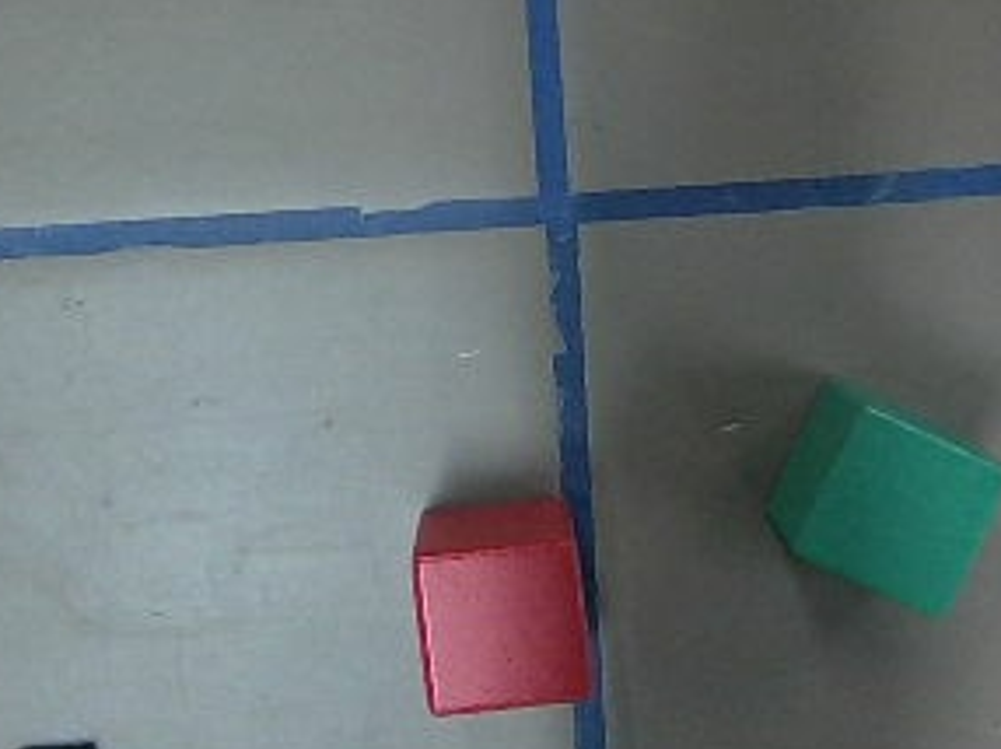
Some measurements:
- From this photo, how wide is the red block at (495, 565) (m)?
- About 0.049 m.
